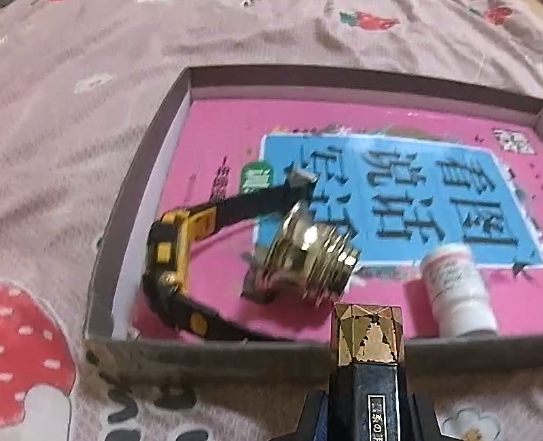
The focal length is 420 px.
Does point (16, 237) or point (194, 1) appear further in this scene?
point (194, 1)

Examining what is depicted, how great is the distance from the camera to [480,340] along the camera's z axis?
0.143 m

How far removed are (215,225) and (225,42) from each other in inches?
10.23

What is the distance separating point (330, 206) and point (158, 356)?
12.8cm

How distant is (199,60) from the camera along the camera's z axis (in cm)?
37.1

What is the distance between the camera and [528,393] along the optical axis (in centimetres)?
16.3

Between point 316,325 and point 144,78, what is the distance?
0.272 m

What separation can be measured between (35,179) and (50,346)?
0.125 meters

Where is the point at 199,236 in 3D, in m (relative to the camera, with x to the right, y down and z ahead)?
(-0.035, 0.007, 0.202)

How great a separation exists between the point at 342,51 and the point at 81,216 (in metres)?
0.283

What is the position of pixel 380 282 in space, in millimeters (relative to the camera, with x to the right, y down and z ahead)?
(53, 30, 198)

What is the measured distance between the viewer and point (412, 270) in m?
0.202

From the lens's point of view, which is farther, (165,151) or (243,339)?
(165,151)

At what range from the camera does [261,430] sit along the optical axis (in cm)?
15.8

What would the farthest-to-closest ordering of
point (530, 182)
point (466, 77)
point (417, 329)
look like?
1. point (466, 77)
2. point (530, 182)
3. point (417, 329)

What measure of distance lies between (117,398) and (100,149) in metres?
0.174

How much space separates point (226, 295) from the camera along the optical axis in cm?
19.5

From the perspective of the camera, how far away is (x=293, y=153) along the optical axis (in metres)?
0.271

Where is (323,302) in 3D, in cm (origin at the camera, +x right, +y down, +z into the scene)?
(2.4, 3.8, 19.1)

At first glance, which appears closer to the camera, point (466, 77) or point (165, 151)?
point (165, 151)

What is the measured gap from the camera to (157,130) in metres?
0.254

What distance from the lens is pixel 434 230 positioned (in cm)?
22.3

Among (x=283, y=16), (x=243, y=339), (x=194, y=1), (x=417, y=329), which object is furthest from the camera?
(x=194, y=1)
